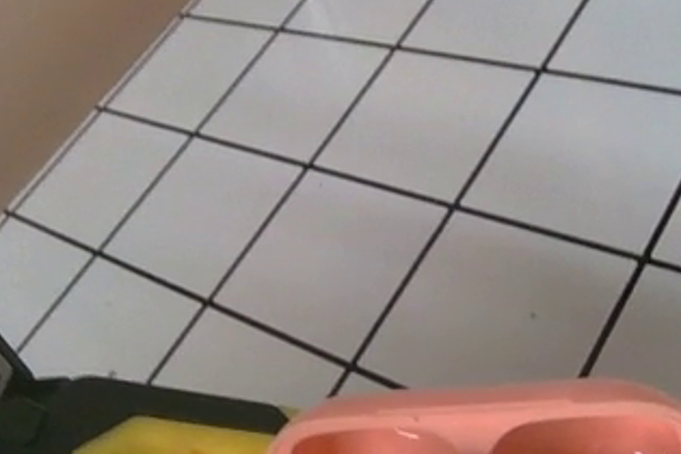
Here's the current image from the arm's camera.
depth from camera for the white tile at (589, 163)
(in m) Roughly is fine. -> It's 0.42 m away.
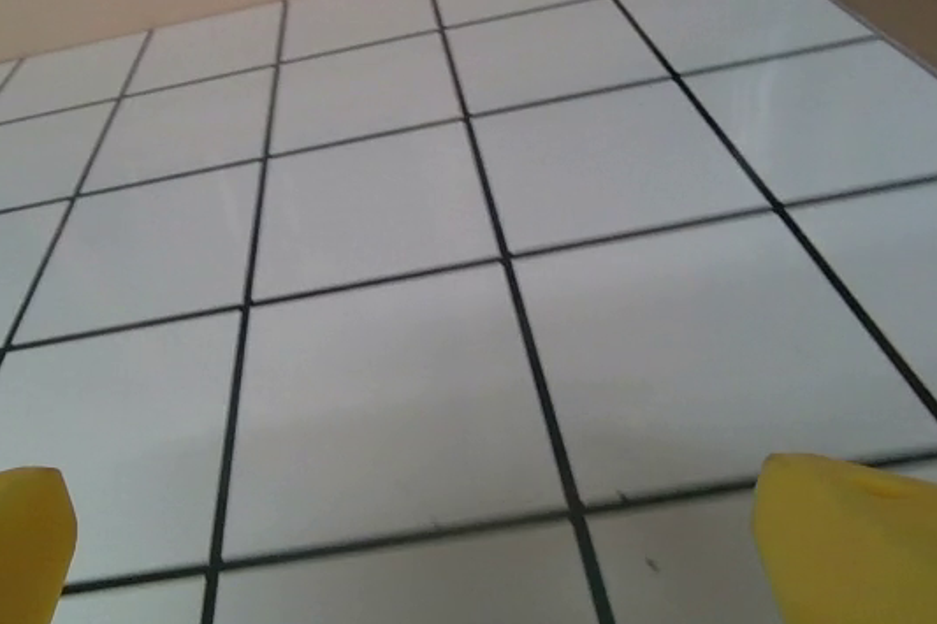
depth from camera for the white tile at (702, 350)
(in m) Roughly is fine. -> It's 0.21 m away.
